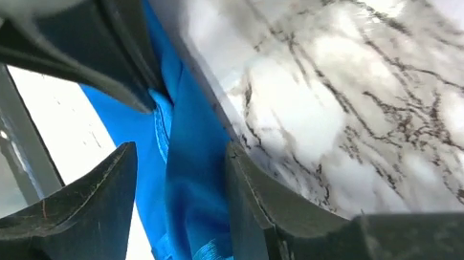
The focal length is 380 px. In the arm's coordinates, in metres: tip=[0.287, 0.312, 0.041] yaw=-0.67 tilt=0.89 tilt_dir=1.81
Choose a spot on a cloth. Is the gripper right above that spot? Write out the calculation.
Cloth: pixel (180, 140)
Spot straight below the gripper: (188, 146)
Gap right in the image ~ -0.003 m
Gap up in the image ~ 0.002 m
Image right, in the arm's axes = (cos(yaw), sin(yaw)) = (cos(-0.67), sin(-0.67)) = (0.784, -0.621)
Image up, in the arm's axes = (-sin(yaw), cos(yaw)) = (0.621, 0.784)
Move = gap right * image right + gap up * image up = -0.003 * (0.784, -0.621) + 0.002 * (0.621, 0.784) = (-0.001, 0.003) m
Target = tip + move = (0.287, 0.312) + (-0.001, 0.003) = (0.286, 0.315) m
Distance to move = sqrt((-0.001)**2 + 0.003**2) = 0.003 m
Lined up (within 0.02 m)? 0.003 < 0.02, so yes
